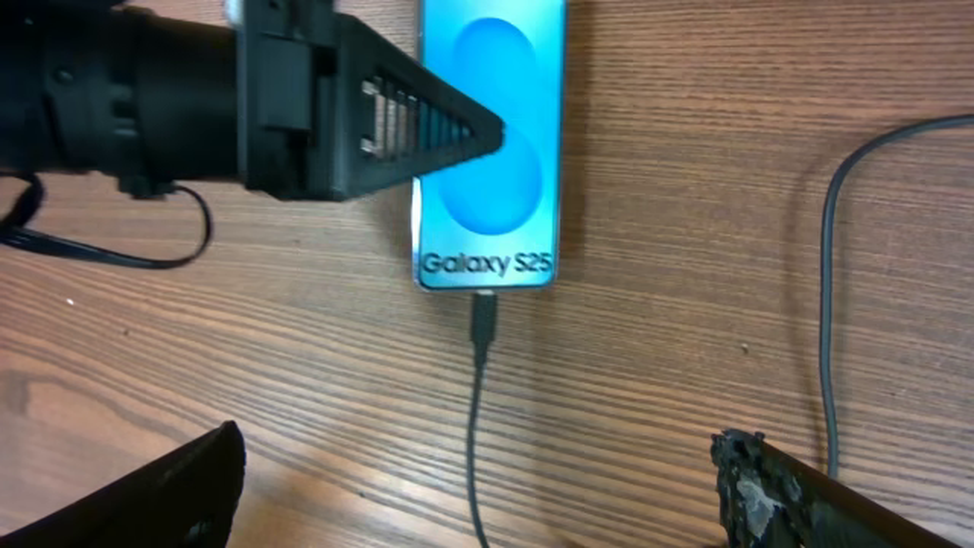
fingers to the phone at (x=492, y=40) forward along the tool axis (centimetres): 18.5
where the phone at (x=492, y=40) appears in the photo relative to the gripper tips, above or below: above
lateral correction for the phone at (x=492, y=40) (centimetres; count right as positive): 0.4
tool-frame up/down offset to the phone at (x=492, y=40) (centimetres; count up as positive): 7.5
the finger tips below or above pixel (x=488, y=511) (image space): above
